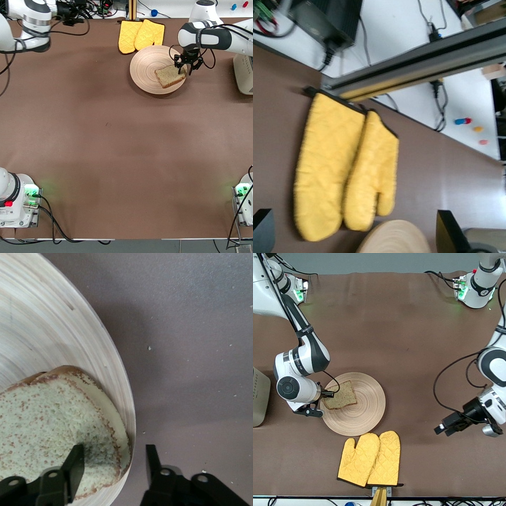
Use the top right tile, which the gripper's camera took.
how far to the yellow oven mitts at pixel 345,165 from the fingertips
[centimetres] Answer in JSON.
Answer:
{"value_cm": 31.8}
